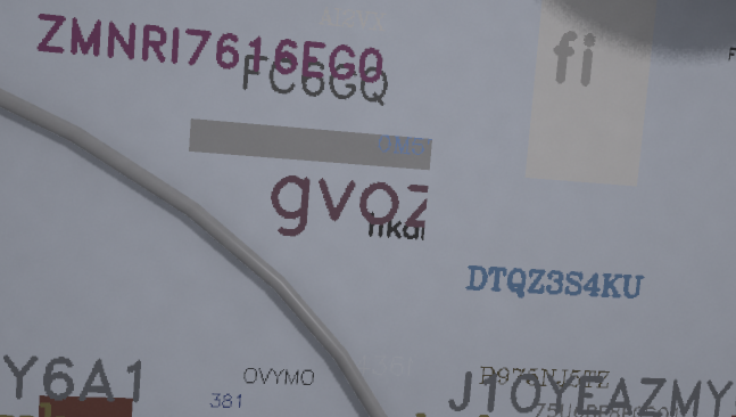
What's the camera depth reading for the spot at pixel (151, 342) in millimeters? Roughly 204 mm.
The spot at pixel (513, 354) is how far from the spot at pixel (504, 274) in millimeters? ~31 mm
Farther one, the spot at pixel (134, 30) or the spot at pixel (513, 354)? That would be the spot at pixel (513, 354).
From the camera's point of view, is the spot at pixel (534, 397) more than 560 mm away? No
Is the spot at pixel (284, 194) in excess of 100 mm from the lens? Yes
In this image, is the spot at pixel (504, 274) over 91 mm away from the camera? Yes
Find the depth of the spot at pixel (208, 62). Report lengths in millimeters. Close to 200 mm.
